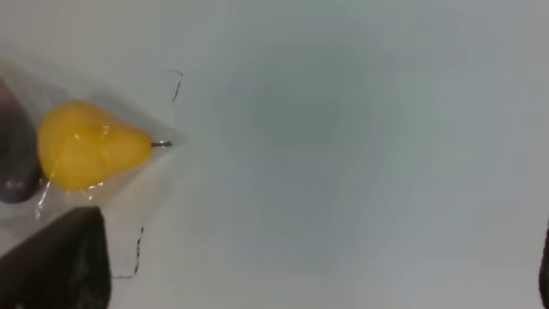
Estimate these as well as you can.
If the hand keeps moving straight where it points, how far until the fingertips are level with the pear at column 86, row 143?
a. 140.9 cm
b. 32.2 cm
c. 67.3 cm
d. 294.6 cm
b. 32.2 cm
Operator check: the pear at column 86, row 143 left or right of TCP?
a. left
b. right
a. left
